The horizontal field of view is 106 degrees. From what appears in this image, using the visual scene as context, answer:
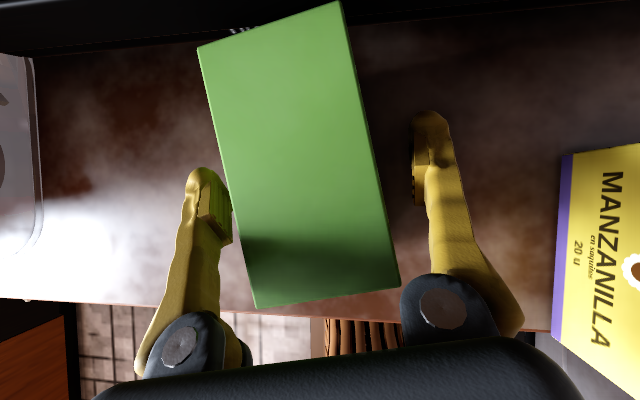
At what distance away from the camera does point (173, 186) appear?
0.18 meters

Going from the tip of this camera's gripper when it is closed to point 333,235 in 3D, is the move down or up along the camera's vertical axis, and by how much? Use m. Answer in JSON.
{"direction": "down", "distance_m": 0.034}

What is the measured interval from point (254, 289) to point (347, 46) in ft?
0.33

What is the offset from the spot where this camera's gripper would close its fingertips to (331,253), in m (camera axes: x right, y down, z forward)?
(0.009, 0.041, -0.039)

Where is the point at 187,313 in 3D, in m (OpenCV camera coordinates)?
(-0.039, 0.034, 0.073)

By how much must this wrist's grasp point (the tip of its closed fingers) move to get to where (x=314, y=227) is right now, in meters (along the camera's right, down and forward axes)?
(0.002, 0.031, -0.039)

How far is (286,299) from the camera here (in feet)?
0.32

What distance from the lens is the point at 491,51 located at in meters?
0.15

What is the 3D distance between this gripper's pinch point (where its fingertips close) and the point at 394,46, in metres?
0.09

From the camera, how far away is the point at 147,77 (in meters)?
0.18

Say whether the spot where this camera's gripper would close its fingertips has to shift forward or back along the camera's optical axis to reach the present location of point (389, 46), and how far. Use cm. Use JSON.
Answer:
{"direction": "forward", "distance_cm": 2.0}

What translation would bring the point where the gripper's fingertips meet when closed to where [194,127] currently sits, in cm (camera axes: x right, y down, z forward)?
(-8.5, -3.1, 4.1)

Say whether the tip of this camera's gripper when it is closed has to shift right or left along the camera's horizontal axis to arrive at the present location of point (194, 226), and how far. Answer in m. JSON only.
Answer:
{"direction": "left", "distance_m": 0.048}

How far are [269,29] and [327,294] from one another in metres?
0.10

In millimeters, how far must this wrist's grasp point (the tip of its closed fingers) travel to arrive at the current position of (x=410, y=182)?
67

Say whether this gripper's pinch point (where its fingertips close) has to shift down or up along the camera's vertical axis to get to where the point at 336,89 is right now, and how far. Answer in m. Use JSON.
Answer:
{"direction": "up", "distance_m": 0.021}

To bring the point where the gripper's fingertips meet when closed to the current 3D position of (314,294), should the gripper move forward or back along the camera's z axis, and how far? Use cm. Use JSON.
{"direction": "back", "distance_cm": 3.7}

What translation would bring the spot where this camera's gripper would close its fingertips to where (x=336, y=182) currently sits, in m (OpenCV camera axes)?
(0.011, 0.014, -0.041)

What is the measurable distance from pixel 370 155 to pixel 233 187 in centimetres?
5.6

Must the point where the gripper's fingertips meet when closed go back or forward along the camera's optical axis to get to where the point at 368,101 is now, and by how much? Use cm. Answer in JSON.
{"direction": "forward", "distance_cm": 2.4}
